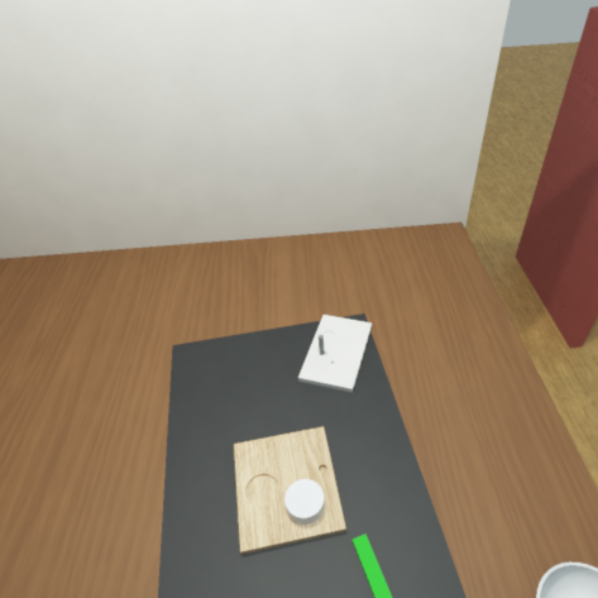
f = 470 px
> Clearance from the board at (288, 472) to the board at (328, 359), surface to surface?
approx. 3.0 inches
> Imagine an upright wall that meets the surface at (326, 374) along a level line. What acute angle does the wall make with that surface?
approx. 90°
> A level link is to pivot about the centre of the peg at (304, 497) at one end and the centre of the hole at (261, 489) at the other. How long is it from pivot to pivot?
approx. 2.5 inches
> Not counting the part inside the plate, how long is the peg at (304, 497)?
approx. 0.8 inches
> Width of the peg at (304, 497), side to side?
approx. 1.9 inches
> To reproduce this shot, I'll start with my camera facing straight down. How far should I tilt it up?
approx. 47°
